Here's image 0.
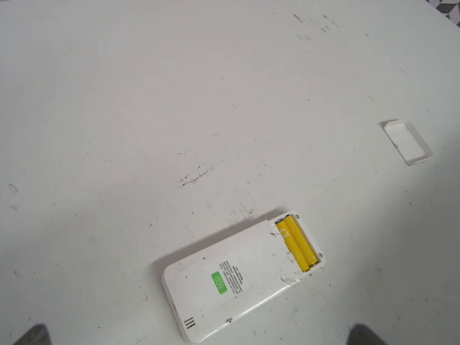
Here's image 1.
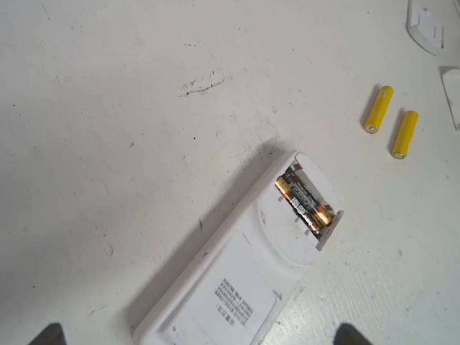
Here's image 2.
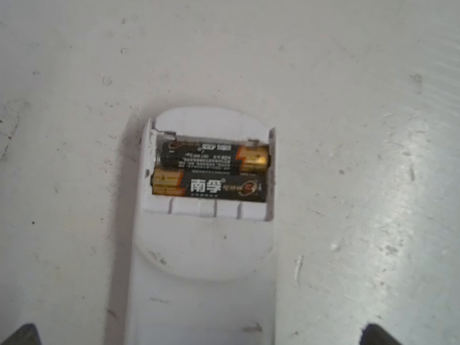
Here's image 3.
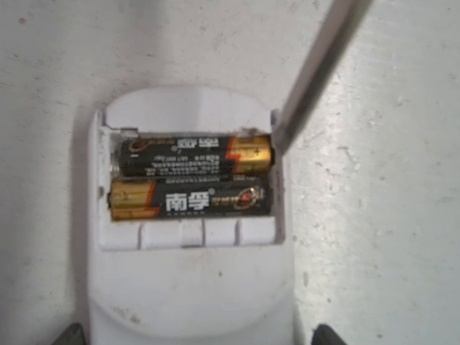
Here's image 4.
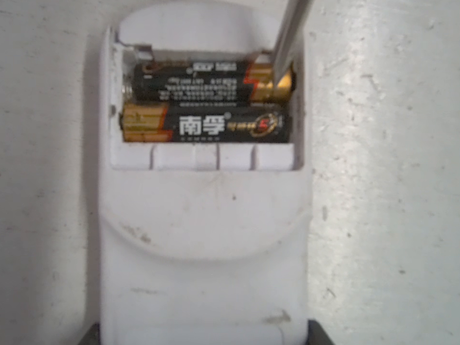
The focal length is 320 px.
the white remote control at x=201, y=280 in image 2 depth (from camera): 121 mm.
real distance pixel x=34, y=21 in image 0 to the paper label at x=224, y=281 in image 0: 326 mm.
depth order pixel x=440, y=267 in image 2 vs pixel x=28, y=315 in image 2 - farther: Pixel x=440, y=267 in image 2.
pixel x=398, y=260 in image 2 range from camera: 147 mm.
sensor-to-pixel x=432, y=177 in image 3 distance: 116 mm.
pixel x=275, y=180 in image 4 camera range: 85 mm.
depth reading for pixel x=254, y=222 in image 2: 125 mm.
